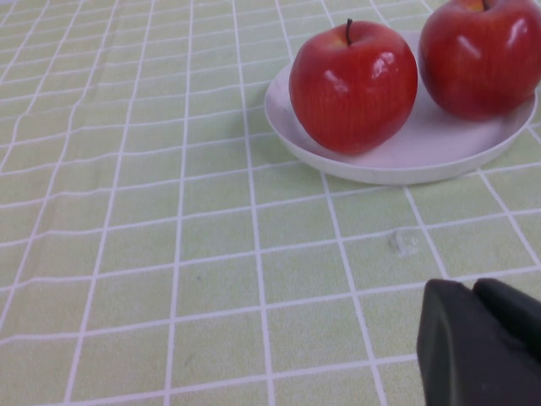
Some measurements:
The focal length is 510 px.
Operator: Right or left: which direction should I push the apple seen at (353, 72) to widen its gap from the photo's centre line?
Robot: right
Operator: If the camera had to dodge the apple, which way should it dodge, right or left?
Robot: left
